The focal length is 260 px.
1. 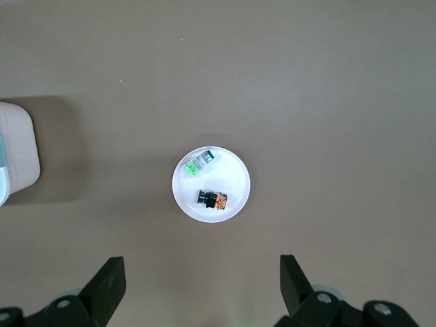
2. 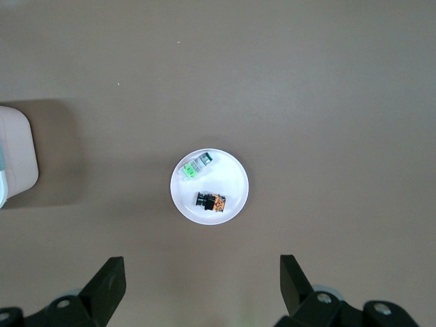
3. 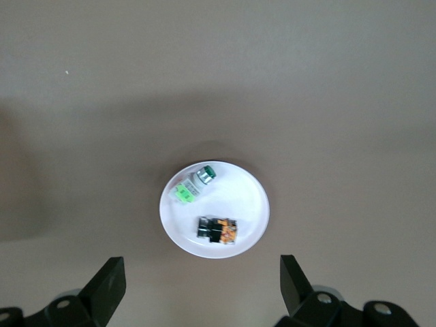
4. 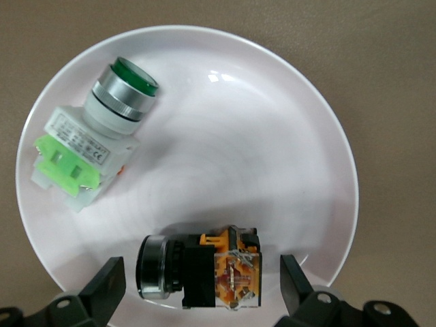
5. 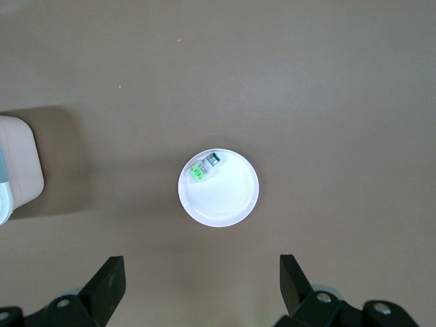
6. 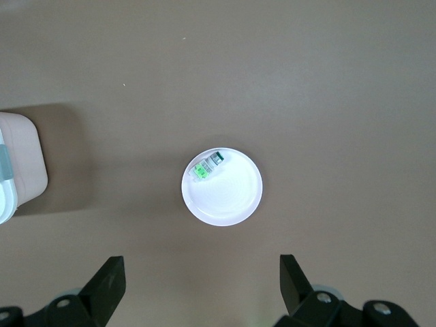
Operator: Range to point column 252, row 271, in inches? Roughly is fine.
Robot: Point column 252, row 271 has a depth from the camera of 26 inches.
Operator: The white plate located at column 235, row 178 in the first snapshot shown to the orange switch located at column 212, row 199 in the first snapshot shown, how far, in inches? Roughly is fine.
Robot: From the white plate located at column 235, row 178 in the first snapshot shown to the orange switch located at column 212, row 199 in the first snapshot shown it is 3 inches.
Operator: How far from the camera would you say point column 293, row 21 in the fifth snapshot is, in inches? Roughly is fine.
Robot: The depth of point column 293, row 21 in the fifth snapshot is 22 inches.
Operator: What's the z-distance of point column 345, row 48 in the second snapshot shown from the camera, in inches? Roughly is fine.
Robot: In camera coordinates, point column 345, row 48 in the second snapshot shown has a depth of 23 inches.
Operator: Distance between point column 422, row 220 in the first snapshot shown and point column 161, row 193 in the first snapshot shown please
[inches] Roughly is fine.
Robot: As the crow flies, point column 422, row 220 in the first snapshot shown to point column 161, row 193 in the first snapshot shown is 26 inches.
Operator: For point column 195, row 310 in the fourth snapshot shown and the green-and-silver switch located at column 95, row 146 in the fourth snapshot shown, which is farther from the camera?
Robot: When point column 195, row 310 in the fourth snapshot shown and the green-and-silver switch located at column 95, row 146 in the fourth snapshot shown are compared by camera distance, the farther is point column 195, row 310 in the fourth snapshot shown.
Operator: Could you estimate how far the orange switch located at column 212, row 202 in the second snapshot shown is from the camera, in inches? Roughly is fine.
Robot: From the lens, the orange switch located at column 212, row 202 in the second snapshot shown is about 24 inches away.
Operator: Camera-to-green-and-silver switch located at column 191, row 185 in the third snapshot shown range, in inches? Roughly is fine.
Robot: The depth at the green-and-silver switch located at column 191, row 185 in the third snapshot shown is 17 inches.
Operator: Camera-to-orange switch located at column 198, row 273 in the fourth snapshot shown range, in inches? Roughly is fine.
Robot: The z-distance from the camera to the orange switch located at column 198, row 273 in the fourth snapshot shown is 5 inches.
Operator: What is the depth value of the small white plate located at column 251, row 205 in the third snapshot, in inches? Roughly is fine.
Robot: The small white plate located at column 251, row 205 in the third snapshot lies at roughly 18 inches from the camera.
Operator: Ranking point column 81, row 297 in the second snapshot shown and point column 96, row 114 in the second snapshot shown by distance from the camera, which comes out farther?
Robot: Of point column 81, row 297 in the second snapshot shown and point column 96, row 114 in the second snapshot shown, the one with the larger depth is point column 96, row 114 in the second snapshot shown.
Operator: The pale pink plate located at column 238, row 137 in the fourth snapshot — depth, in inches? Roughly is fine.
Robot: Looking through the camera, the pale pink plate located at column 238, row 137 in the fourth snapshot is about 6 inches away.
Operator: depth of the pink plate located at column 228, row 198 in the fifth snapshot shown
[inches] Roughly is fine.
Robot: Looking through the camera, the pink plate located at column 228, row 198 in the fifth snapshot shown is about 24 inches away.
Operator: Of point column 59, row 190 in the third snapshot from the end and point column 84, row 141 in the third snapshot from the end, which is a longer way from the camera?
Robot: Between point column 59, row 190 in the third snapshot from the end and point column 84, row 141 in the third snapshot from the end, the greater distance from the camera belongs to point column 59, row 190 in the third snapshot from the end.
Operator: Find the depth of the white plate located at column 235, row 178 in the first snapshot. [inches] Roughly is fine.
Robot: From where the picture was taken, the white plate located at column 235, row 178 in the first snapshot is about 25 inches away.
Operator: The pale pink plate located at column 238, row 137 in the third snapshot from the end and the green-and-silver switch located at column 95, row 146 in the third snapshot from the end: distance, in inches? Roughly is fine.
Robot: The direct distance between the pale pink plate located at column 238, row 137 in the third snapshot from the end and the green-and-silver switch located at column 95, row 146 in the third snapshot from the end works out to 3 inches.
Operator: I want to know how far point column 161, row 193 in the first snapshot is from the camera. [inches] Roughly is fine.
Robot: Measured from the camera, point column 161, row 193 in the first snapshot is 26 inches away.
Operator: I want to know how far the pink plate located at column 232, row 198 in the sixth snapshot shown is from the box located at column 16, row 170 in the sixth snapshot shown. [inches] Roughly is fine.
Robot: The straight-line distance between the pink plate located at column 232, row 198 in the sixth snapshot shown and the box located at column 16, row 170 in the sixth snapshot shown is 18 inches.
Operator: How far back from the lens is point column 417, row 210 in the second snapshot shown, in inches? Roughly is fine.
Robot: In camera coordinates, point column 417, row 210 in the second snapshot shown has a depth of 25 inches.
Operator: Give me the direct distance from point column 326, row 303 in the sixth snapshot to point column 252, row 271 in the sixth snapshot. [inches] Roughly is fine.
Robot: The estimated distance from point column 252, row 271 in the sixth snapshot to point column 326, row 303 in the sixth snapshot is 23 inches.
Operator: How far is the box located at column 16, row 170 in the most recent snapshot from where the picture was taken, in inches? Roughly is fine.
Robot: The camera sees the box located at column 16, row 170 in the most recent snapshot at a depth of 20 inches.
